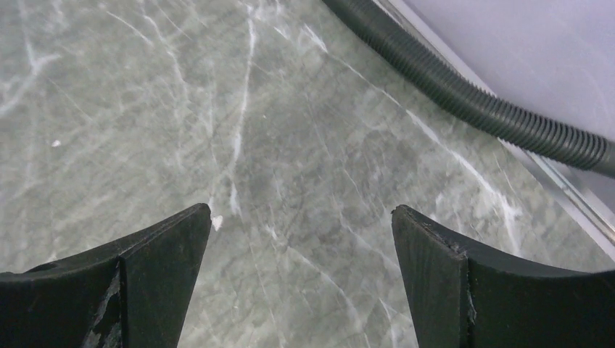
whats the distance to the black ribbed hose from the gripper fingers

Approximately 18.7 centimetres.

